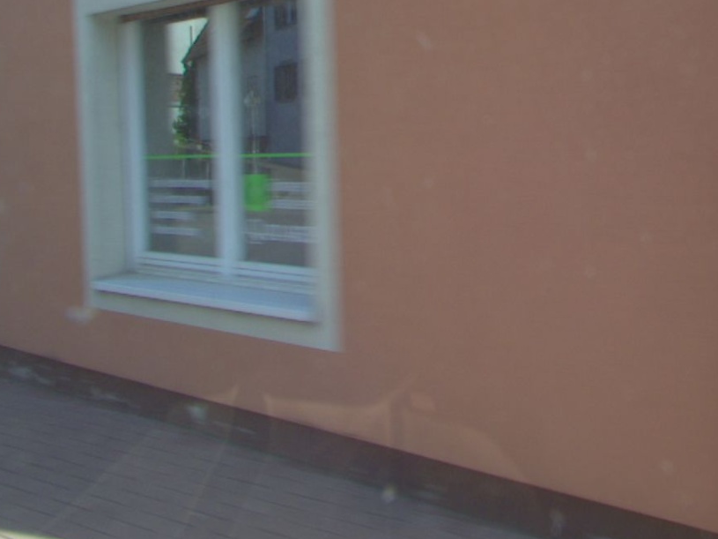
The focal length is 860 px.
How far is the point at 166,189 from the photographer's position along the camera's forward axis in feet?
16.6

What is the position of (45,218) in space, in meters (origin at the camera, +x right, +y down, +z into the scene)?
(-1.87, -0.32, 5.71)

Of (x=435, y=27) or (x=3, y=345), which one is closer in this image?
(x=435, y=27)

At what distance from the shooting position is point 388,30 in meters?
3.38

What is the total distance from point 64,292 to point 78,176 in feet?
2.34

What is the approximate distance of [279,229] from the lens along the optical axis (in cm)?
400

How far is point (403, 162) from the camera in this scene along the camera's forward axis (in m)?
3.42

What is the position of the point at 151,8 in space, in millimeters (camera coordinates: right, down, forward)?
(-1088, -1350, 4808)

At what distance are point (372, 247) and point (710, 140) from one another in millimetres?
1513

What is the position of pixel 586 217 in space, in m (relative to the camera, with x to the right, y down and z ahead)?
(0.73, -0.16, 2.71)

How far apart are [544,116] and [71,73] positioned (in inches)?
147

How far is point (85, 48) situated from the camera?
563 centimetres

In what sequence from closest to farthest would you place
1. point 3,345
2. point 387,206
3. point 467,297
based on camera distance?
point 467,297 → point 387,206 → point 3,345

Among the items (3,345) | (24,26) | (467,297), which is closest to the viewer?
(467,297)

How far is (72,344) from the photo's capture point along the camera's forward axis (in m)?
5.49

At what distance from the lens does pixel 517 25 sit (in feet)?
9.59

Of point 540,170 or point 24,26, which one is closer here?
point 540,170

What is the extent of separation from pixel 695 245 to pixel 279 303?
205 centimetres

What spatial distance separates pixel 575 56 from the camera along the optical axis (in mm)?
2765

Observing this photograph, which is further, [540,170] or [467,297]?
[467,297]

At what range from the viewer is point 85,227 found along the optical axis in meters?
5.80

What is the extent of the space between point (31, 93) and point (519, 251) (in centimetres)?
376

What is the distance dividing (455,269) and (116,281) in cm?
269
